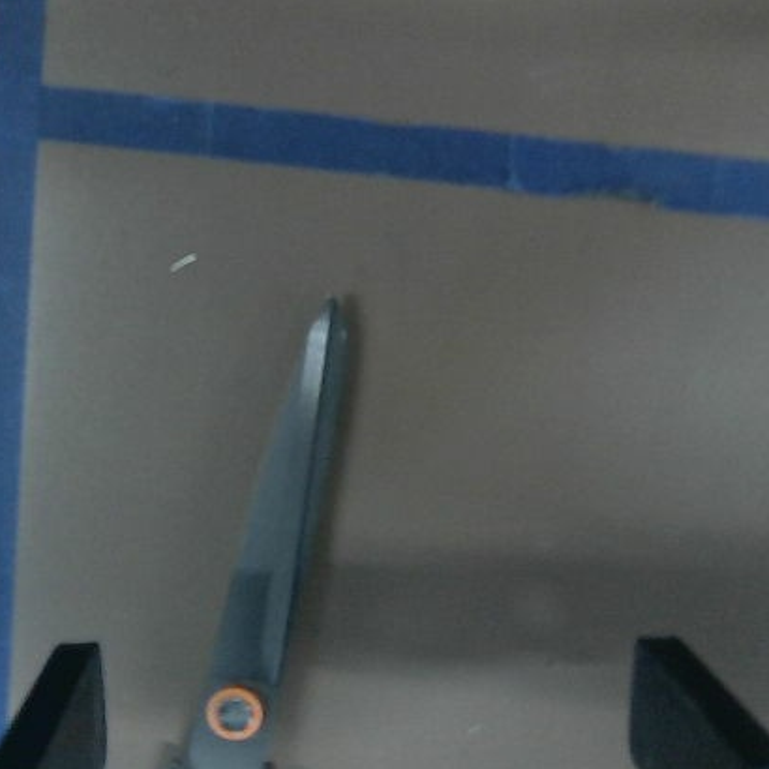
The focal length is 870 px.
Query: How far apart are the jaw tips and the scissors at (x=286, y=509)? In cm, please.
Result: 4.3
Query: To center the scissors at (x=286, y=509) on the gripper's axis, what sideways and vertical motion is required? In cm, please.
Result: 1.4 left, 3.9 up
